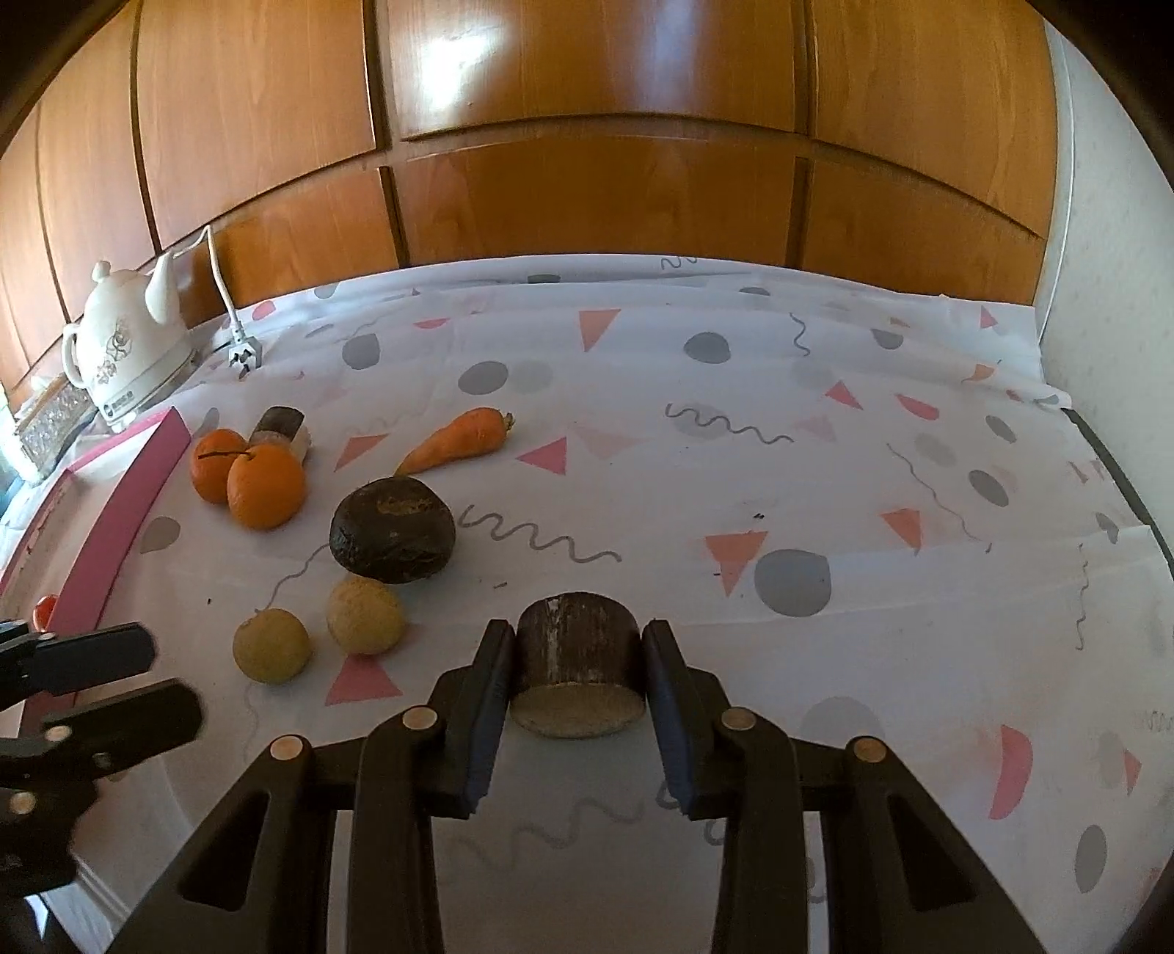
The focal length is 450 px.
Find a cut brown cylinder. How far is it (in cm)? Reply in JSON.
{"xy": [580, 660], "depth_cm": 9.8}
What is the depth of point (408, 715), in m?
0.077
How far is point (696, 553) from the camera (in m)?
0.161
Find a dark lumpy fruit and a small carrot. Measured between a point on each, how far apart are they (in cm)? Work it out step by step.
Dark lumpy fruit: pixel (393, 531), depth: about 14.2 cm
Small carrot: pixel (478, 432), depth: about 20.1 cm
Offset in the image plane: about 4.6 cm
Depth offset = 20.1 - 14.2 = 5.9 cm
Total distance = sqrt(offset in the image plane^2 + depth offset^2) = sqrt(4.6^2 + 5.9^2) = 7.5 cm
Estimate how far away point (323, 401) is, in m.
0.252
